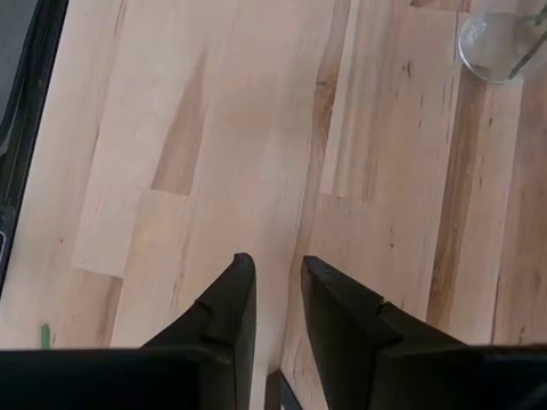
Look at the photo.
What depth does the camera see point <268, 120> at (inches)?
approximately 11.0 inches
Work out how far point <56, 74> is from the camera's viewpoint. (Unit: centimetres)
approximately 28.6 centimetres
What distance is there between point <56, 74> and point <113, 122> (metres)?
approximately 0.065 metres
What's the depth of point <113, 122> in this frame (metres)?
approximately 0.281 metres
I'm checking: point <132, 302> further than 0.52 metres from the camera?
no
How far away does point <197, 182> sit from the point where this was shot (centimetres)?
approximately 27.5 centimetres
